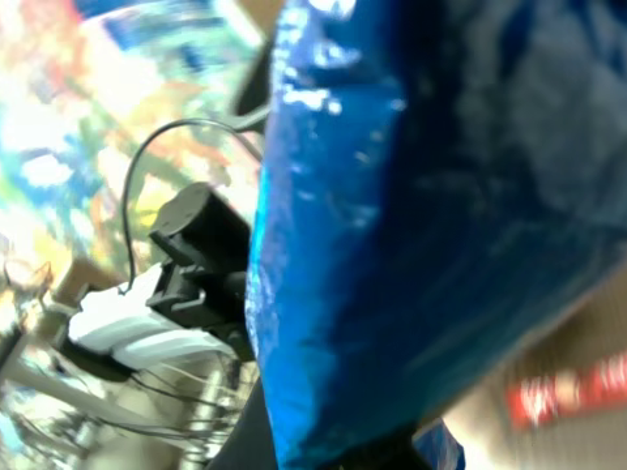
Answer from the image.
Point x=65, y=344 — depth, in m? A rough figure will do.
0.51 m

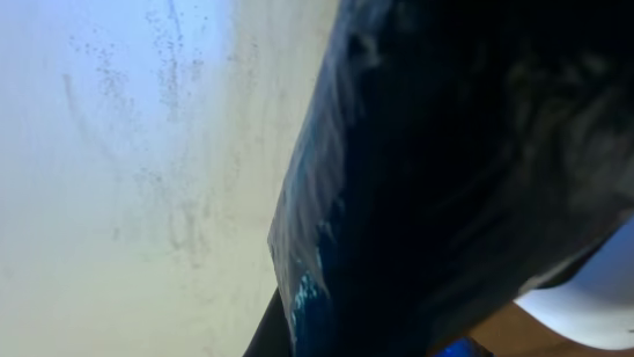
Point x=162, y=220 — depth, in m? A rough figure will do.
0.22 m

